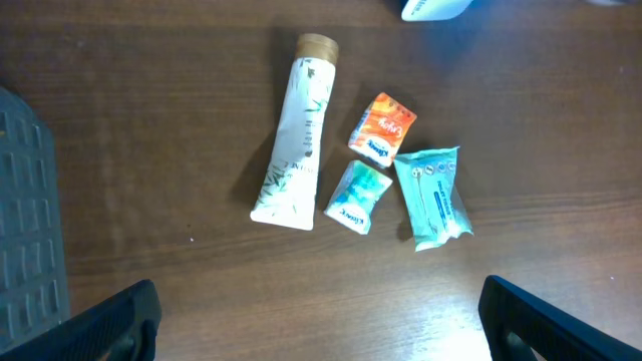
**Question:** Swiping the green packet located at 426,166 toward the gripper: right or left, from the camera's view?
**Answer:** left

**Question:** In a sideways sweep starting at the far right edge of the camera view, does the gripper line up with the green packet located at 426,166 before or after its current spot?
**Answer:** before

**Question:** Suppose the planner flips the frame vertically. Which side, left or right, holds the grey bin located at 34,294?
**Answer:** left

